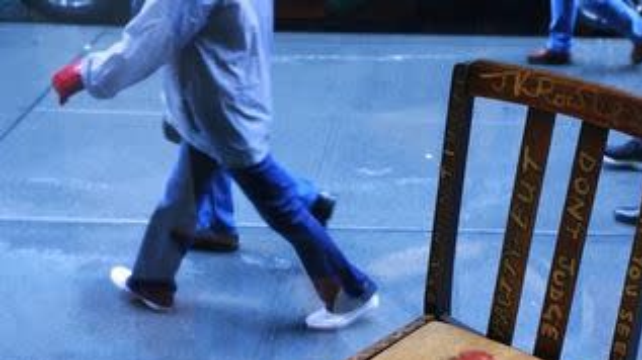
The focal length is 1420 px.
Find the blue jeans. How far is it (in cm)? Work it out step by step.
Position in the image: (266, 203)
Edges: (156, 209), (371, 282)
Apparent span = √((371 − 156)² + (282 − 209)²) = 227 px
True span ≈ 78.3 cm
Depth = focal length × true span / apparent span = 1420 × 78.3 / 227 = 489.8 cm
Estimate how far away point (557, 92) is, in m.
3.815
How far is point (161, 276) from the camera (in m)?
5.035
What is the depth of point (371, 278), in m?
5.138
